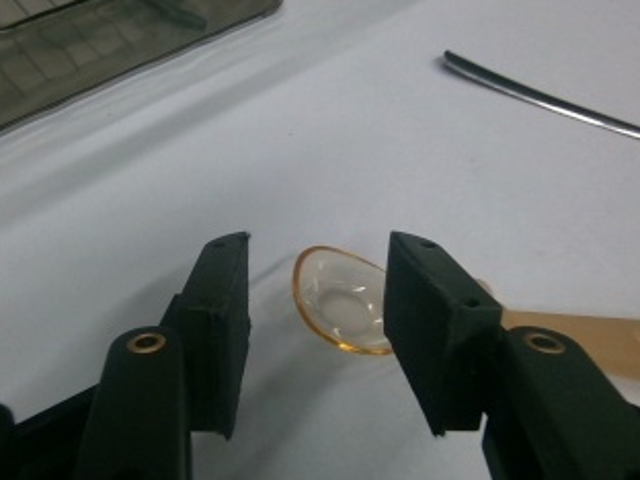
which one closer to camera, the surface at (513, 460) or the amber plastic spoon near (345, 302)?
The surface at (513, 460)
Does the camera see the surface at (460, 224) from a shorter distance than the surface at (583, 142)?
Yep
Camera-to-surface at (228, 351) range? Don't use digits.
Seventy-three millimetres
